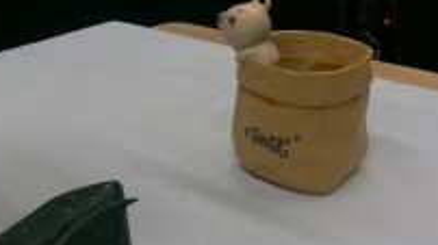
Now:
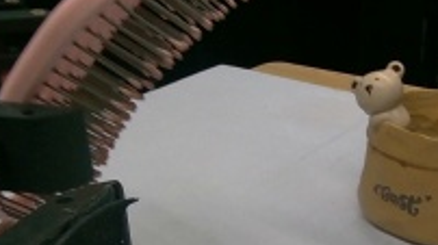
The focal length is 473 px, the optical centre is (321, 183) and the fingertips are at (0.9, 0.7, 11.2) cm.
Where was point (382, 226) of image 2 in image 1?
[258, 173]
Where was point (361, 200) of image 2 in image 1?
[236, 147]
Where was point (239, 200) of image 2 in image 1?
[109, 150]
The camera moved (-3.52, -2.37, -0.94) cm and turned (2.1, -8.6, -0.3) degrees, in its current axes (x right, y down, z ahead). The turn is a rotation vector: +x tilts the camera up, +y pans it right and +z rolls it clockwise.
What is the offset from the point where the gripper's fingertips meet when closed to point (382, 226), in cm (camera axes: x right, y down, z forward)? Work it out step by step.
Same point in image 1: (258, 173)
Lens distortion: small
With the camera's turn undone = (258, 173) rotated by (-2.1, 8.6, 0.3) degrees = (329, 190)
Parallax in x = 329 − 382 = -53 px
Pixels from centre = 329 − 321 = 8 px
Depth = (focal length × move right − pixels from centre × move ahead) / parallax = (473 × (-3.52) − 8 × (-0.94)) / (-53) = (-1664.96 − (-7.52)) / (-53) = -1657.44 / (-53) = 31.3 cm
Right of the camera = (x − centre x) × depth / focal length = (382 − 321) × 31.3 / 473 = 4.0 cm
Down from the camera = (y − centre y) × depth / focal length = (226 − 183) × 31.3 / 473 = 2.8 cm
From the fingertips = (right, down, depth) − fingertips = (4.0, 2.8, 31.3) − (0.9, 0.7, 11.2) = (3.1, 2.1, 20.1) cm
Between the fingers? no
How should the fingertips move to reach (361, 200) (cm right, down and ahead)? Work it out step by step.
Same point in image 1: (236, 147)
Lens distortion: small
With the camera's turn undone = (236, 147) rotated by (-2.1, 8.6, 0.3) degrees = (308, 165)
Parallax in x = 308 − 361 = -53 px
Pixels from centre = 308 − 321 = -13 px
Depth = (focal length × move right − pixels from centre × move ahead) / parallax = (473 × (-3.52) − (-13) × (-0.94)) / (-53) = (-1664.96 − 12.22) / (-53) = -1677.18 / (-53) = 31.6 cm
Right of the camera = (x − centre x) × depth / focal length = (361 − 321) × 31.6 / 473 = 2.7 cm
Down from the camera = (y − centre y) × depth / focal length = (200 − 183) × 31.6 / 473 = 1.1 cm
From the fingertips = (right, down, depth) − fingertips = (2.7, 1.1, 31.6) − (0.9, 0.7, 11.2) = (1.8, 0.4, 20.4) cm
Between the fingers? no
